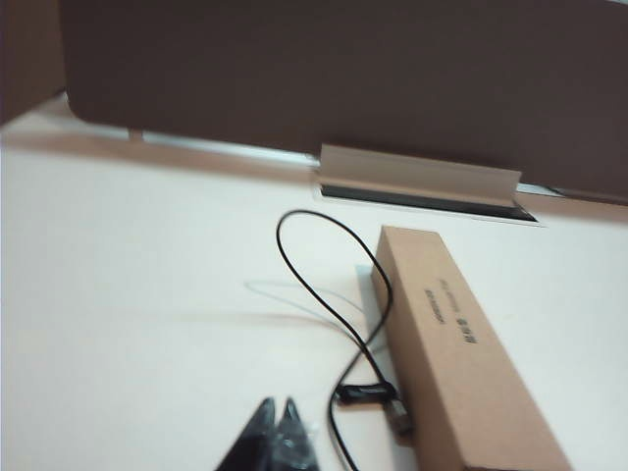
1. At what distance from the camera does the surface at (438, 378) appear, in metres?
0.298
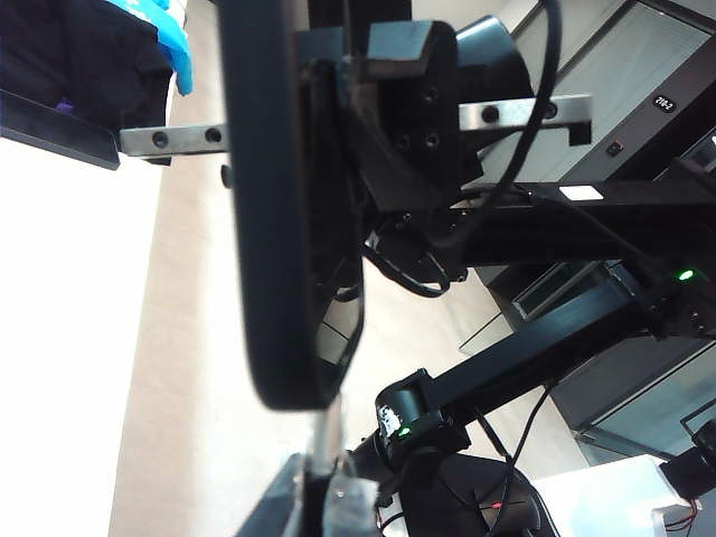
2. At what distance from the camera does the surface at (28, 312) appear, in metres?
0.431
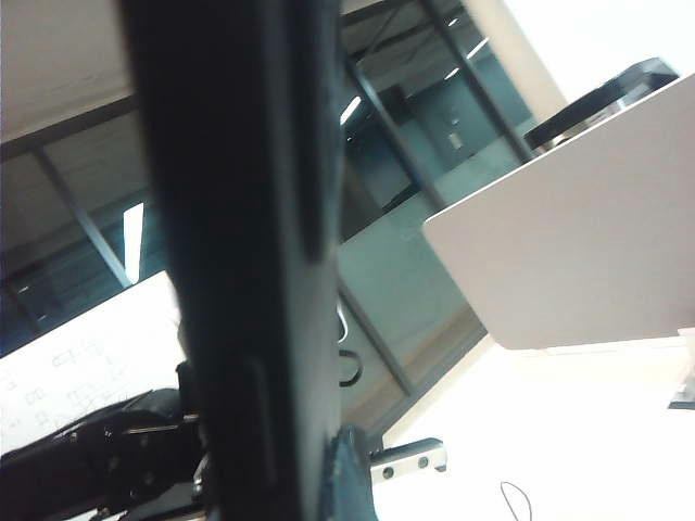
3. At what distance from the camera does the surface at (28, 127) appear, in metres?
2.462
